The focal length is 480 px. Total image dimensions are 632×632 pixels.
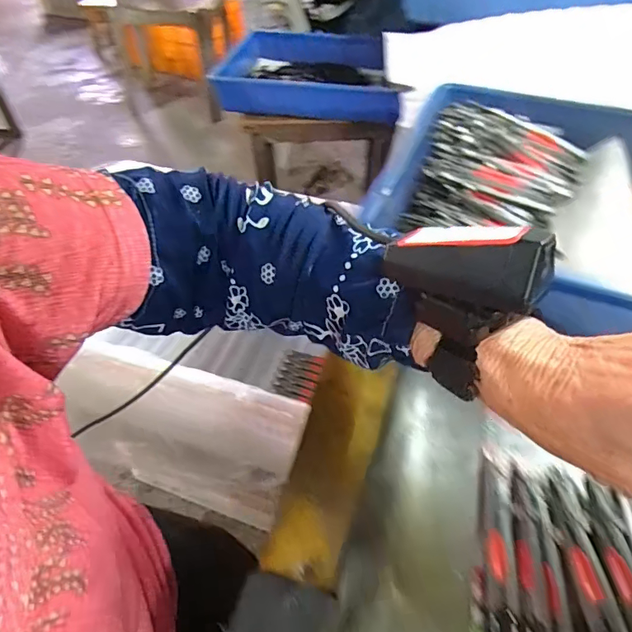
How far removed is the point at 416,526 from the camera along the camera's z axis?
28.5 centimetres

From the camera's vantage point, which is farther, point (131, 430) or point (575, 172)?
point (131, 430)

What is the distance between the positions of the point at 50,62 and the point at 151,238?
2.616 metres

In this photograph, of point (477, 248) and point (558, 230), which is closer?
point (477, 248)

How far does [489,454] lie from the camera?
310 mm

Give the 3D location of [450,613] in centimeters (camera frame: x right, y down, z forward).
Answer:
(7.2, 15.8, 25.7)

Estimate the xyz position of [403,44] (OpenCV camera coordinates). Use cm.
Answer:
(14.0, -43.7, 76.2)

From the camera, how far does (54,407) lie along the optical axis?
0.779 feet

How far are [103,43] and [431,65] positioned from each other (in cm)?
224.0

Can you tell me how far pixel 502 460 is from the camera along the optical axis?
0.309 meters

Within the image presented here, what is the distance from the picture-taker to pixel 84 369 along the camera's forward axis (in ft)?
1.788

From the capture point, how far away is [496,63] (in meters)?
0.787

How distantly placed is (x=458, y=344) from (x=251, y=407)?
12.43 inches

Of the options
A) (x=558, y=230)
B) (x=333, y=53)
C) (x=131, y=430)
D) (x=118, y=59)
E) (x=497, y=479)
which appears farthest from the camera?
(x=118, y=59)

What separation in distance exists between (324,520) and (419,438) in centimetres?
8.1

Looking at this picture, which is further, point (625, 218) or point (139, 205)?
point (625, 218)

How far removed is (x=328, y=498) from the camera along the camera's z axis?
29.6 cm

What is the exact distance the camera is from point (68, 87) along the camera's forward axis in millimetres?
2088

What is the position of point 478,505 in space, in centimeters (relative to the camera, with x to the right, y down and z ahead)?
(9.8, 11.4, 29.0)

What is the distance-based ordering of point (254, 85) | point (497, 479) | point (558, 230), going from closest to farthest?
point (497, 479) < point (558, 230) < point (254, 85)

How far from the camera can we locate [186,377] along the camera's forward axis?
498 mm

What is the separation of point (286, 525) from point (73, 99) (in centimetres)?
237.5

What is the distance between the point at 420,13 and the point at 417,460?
0.836 m
